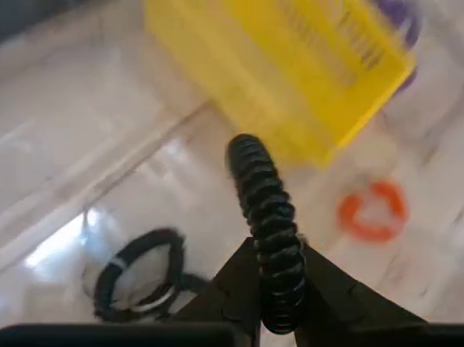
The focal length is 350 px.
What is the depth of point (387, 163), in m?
0.28
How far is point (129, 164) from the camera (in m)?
0.20
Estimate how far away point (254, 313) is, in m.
0.06
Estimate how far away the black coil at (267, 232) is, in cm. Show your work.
Real size ≈ 1.0 cm
Opposite edges: (252, 236), (296, 226)
Apparent size = √((296 − 252)² + (236 − 226)²) = 45 px
Depth = focal length × real size / apparent size = 350 × 1.0 / 45 = 7.8 cm
